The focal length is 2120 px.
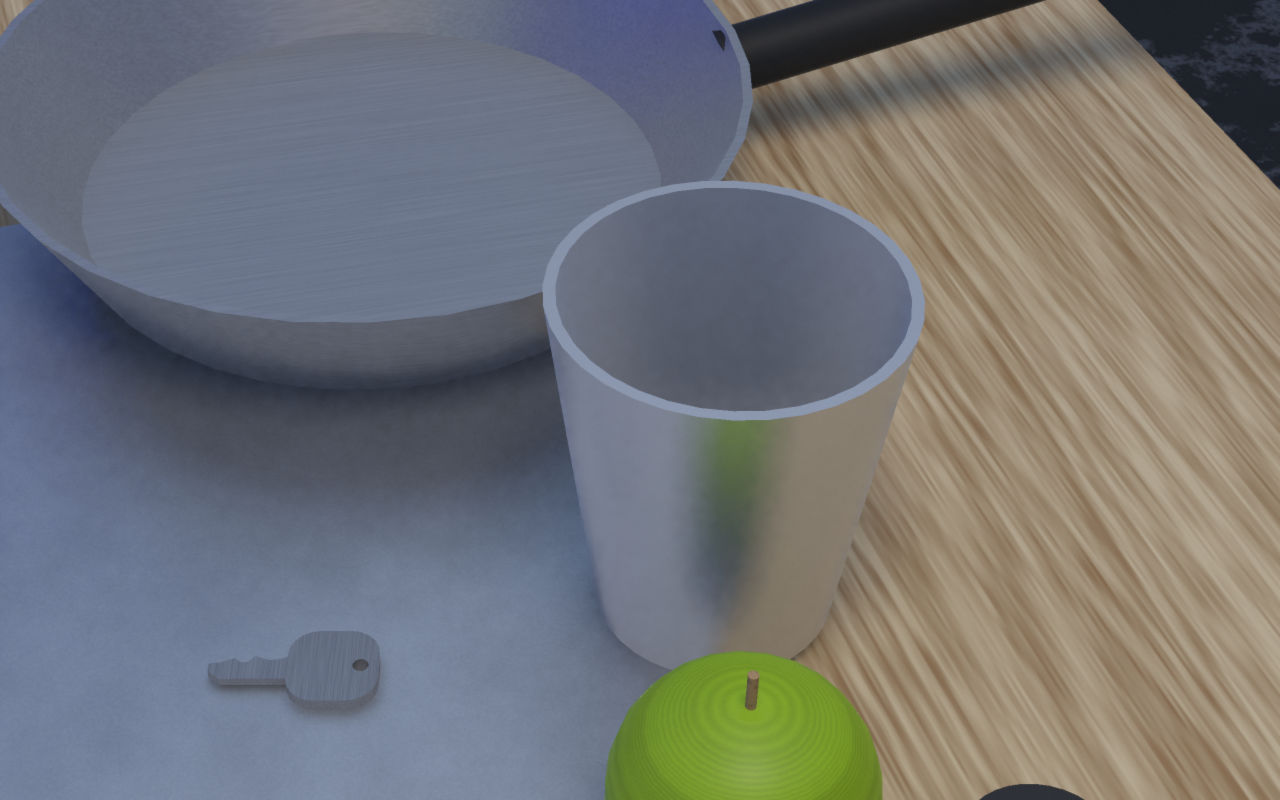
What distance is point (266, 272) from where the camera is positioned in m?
0.65

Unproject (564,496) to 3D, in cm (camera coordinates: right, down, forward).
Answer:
(-2.1, 2.7, 58.7)

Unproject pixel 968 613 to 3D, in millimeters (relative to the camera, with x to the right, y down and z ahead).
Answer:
(87, 56, 561)

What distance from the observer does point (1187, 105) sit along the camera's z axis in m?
0.75

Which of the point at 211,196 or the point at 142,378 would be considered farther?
the point at 211,196

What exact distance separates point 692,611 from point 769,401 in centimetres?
6.9

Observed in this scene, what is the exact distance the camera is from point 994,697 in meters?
0.54

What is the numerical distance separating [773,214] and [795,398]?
5.3 cm

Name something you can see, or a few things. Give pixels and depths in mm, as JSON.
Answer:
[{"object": "pan", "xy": [377, 157], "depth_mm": 698}, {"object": "key", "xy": [314, 670], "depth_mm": 532}]

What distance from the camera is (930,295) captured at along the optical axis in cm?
66.2

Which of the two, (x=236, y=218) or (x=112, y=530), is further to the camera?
(x=236, y=218)

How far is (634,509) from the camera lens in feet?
1.63

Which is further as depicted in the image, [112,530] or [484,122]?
[484,122]

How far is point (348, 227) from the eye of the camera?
669 millimetres

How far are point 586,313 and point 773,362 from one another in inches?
2.27

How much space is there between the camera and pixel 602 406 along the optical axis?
477 millimetres

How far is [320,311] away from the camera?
25.11 inches

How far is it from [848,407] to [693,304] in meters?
0.09
